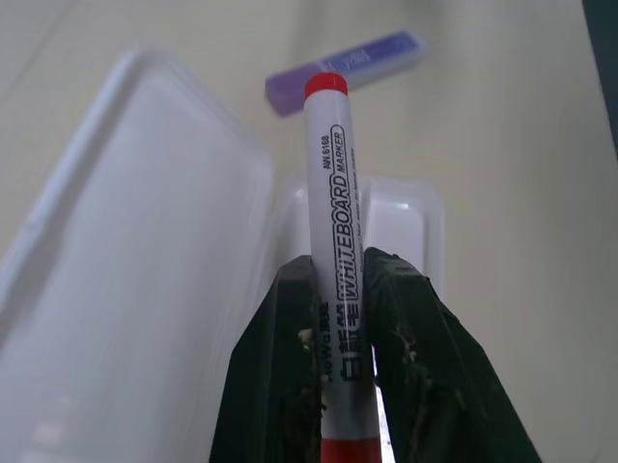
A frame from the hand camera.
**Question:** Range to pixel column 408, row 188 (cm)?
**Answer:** 21.6 cm.

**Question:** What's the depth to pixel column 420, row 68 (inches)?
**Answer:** 10.0 in.

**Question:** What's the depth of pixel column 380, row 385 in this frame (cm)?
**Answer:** 7.6 cm.

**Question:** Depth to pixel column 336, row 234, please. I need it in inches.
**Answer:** 3.6 in.

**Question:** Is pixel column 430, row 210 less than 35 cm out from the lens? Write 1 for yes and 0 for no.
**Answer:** 1

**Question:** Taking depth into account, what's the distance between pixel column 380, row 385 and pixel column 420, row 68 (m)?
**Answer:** 0.236 m.

